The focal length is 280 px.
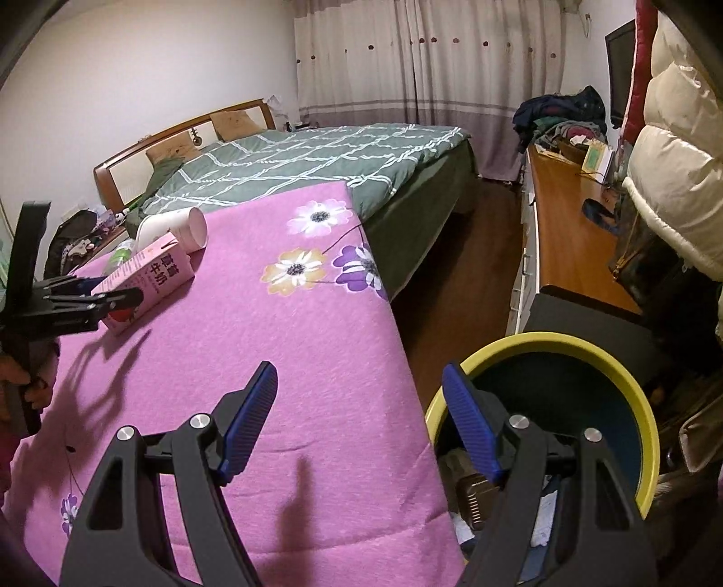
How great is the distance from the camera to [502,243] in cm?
161.1

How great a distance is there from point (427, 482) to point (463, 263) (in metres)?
1.524

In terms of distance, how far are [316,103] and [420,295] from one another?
2.766 meters

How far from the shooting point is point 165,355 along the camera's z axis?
0.187m

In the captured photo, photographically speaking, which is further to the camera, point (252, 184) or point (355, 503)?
point (252, 184)

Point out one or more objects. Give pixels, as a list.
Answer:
- yellow-rimmed trash bin (641, 406)

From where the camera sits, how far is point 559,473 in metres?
0.054

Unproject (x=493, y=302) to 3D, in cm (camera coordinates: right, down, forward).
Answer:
(66.1, 3.3, 125.0)

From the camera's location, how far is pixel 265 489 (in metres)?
0.112

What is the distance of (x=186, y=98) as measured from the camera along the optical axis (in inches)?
64.89

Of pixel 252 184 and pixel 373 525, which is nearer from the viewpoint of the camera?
pixel 373 525

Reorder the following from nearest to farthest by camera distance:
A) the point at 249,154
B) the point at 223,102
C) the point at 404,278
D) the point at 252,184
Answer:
the point at 404,278, the point at 252,184, the point at 249,154, the point at 223,102

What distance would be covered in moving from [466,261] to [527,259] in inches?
31.01

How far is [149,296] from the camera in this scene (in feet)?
0.750

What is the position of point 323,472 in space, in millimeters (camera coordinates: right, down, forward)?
(-18, 90, 120)

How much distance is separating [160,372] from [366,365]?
163 mm

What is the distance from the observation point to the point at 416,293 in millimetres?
1352

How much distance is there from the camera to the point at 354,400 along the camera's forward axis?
0.494 ft
